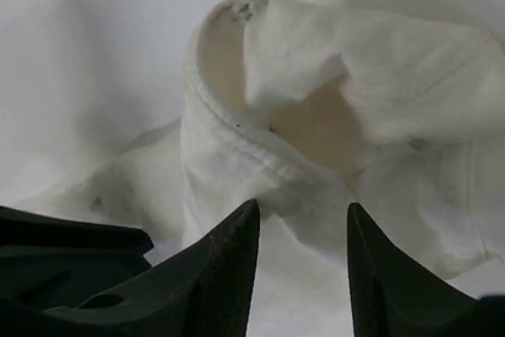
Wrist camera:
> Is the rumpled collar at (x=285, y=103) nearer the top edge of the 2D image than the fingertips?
yes
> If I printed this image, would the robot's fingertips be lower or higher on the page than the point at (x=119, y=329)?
higher
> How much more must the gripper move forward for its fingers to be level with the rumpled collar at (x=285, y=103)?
1.5 cm
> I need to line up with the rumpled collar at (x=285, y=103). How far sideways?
0.4 cm to the left
